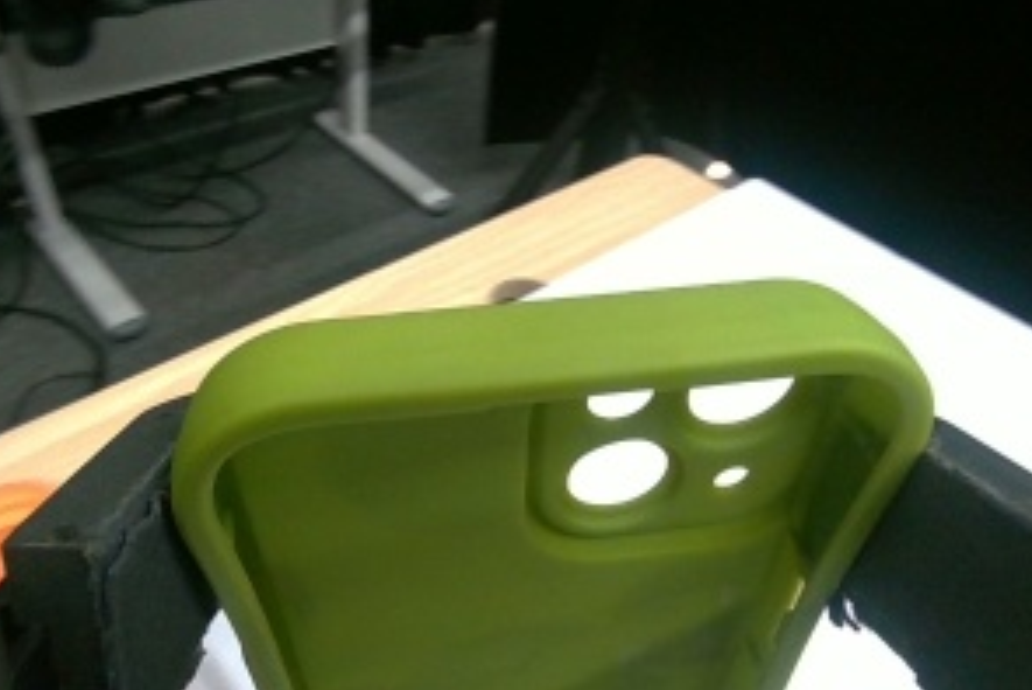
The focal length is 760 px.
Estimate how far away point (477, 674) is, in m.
0.099
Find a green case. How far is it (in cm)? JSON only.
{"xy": [522, 642], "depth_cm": 9.6}
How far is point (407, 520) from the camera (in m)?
0.082
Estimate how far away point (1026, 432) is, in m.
0.441
